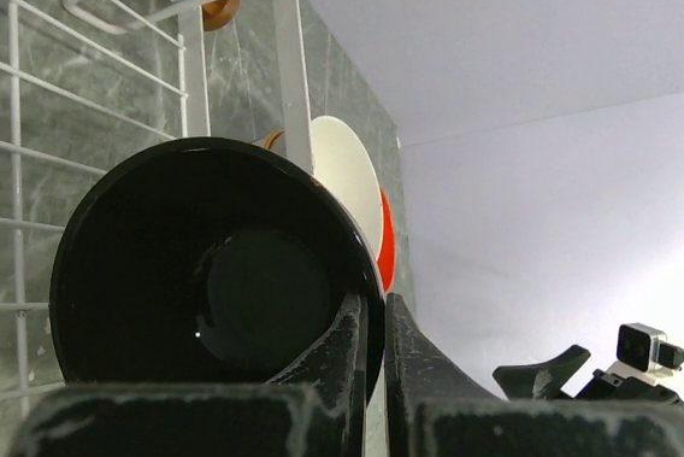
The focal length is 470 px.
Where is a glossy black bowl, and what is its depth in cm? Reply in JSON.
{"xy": [207, 259], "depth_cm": 19.1}
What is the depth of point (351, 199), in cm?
37.0
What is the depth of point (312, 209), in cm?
16.1
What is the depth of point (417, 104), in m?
0.83
